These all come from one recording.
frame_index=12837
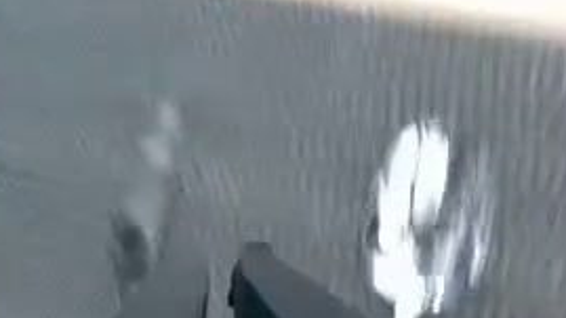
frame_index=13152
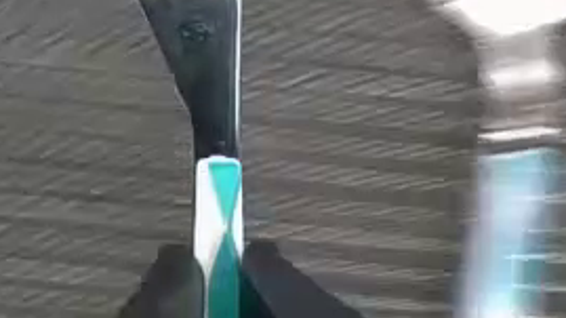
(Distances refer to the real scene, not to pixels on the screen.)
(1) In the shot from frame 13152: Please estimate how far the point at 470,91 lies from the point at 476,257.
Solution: 4.0 cm.
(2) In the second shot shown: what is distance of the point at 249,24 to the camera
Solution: 16.1 cm.
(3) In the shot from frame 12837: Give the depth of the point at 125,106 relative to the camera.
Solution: 28.9 cm.
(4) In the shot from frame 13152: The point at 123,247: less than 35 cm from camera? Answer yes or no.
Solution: Yes.
